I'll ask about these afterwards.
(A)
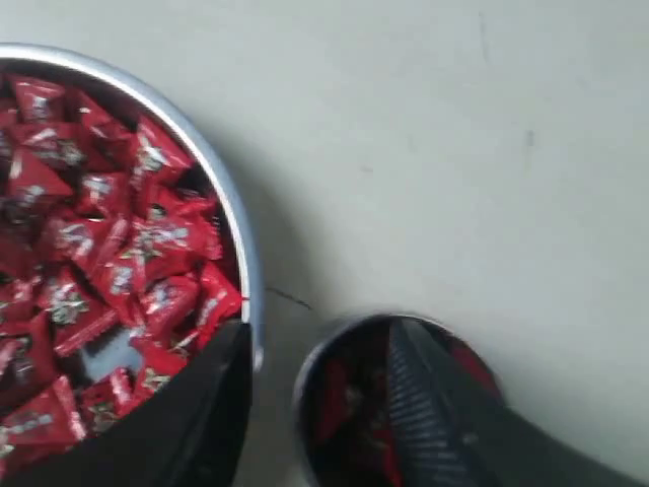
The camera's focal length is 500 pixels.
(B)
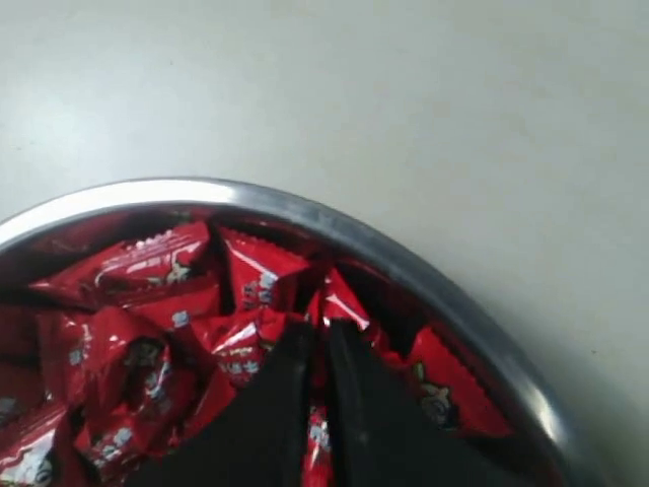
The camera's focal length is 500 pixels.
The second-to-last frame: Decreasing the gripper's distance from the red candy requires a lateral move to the left.
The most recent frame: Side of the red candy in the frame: right.
